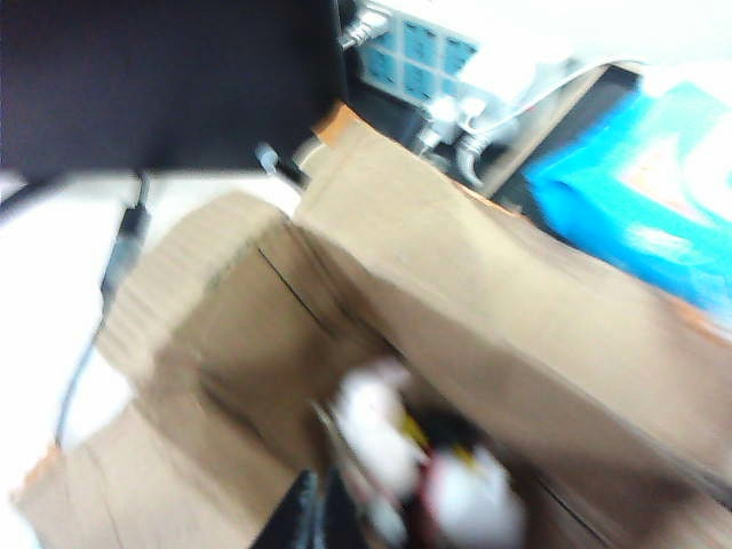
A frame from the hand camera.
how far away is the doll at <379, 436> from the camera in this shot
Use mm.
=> 266 mm.
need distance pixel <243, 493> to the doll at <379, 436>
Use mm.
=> 90 mm.
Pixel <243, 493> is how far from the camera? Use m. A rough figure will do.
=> 0.19 m.
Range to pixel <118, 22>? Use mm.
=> 284 mm.
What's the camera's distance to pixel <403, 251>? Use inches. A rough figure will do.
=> 9 in.
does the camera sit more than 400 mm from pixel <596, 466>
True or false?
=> False.
